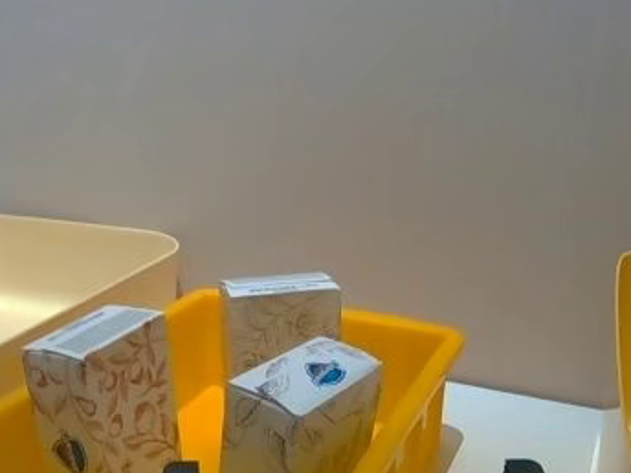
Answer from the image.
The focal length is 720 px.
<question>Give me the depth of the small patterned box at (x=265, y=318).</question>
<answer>Maybe 37.9cm.</answer>
